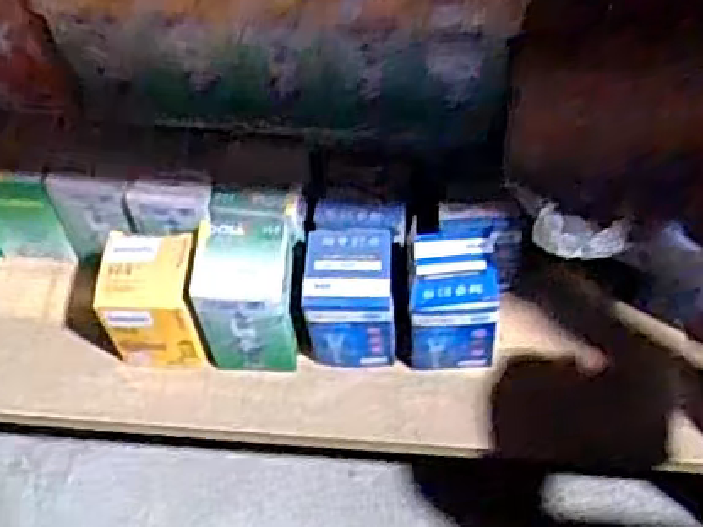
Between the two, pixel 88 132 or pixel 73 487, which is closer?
pixel 88 132

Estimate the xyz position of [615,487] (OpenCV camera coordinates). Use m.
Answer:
(0.170, 0.144, 0.618)

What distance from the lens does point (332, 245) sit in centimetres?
52.7

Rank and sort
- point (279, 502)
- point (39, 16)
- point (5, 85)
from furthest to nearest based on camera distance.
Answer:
point (279, 502), point (5, 85), point (39, 16)

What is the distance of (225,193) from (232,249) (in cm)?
3.8

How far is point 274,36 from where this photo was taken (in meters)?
0.499

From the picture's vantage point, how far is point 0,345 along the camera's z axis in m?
0.584

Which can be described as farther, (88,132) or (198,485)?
(198,485)

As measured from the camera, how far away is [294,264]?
53.4 cm

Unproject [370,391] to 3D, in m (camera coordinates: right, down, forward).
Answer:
(0.011, 0.072, 0.552)

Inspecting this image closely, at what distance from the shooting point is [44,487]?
64.8cm

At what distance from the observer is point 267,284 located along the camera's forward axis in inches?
20.03

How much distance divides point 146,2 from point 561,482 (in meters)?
0.382

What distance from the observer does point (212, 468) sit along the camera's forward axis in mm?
643

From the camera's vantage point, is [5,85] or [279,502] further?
[279,502]

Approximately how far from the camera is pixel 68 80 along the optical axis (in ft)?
1.768

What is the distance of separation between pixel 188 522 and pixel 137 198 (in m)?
0.219

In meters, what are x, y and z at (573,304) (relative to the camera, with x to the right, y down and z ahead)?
(0.139, 0.026, 0.609)

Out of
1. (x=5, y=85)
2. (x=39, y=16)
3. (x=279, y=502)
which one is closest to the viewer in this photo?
(x=39, y=16)

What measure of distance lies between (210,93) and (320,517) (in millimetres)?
271

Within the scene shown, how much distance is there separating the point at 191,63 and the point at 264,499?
10.96 inches

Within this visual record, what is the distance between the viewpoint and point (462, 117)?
51.7cm

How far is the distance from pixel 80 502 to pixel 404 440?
23.7cm
